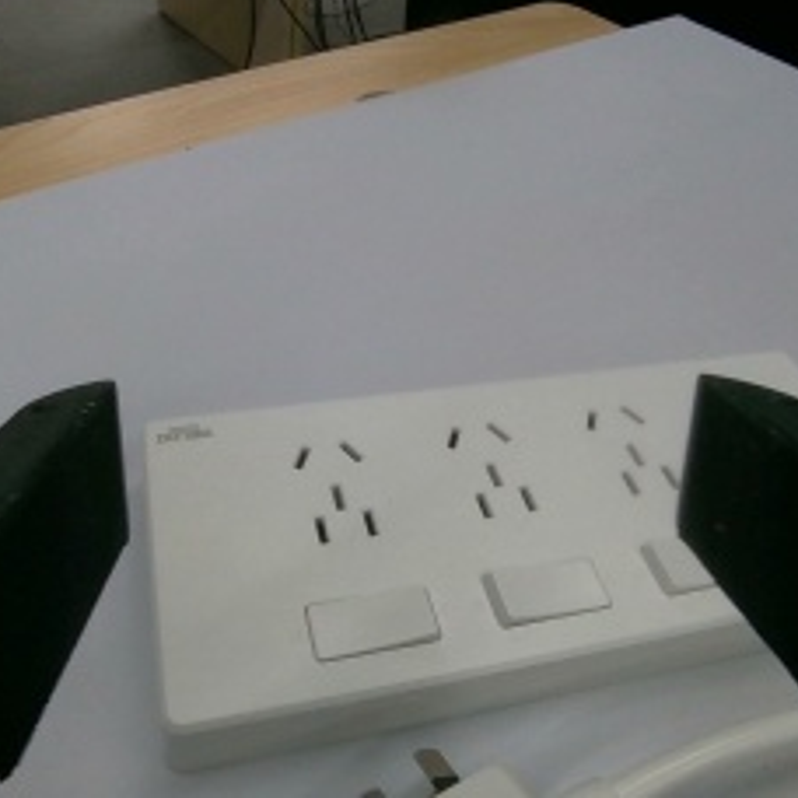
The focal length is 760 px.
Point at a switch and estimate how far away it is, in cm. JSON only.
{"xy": [383, 621], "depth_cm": 17.5}
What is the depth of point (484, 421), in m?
0.221
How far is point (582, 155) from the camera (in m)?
0.389
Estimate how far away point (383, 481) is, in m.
0.204
